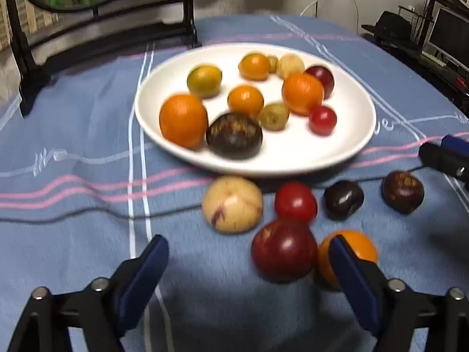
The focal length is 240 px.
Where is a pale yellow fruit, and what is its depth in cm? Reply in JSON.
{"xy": [231, 204], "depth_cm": 14.6}
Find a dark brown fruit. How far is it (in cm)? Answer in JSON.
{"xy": [234, 135], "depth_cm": 18.2}
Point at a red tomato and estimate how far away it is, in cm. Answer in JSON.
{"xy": [294, 201], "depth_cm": 15.1}
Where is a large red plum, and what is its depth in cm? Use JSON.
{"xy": [284, 249], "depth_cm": 12.3}
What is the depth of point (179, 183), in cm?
18.2
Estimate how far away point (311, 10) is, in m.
0.94
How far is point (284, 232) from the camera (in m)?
0.13
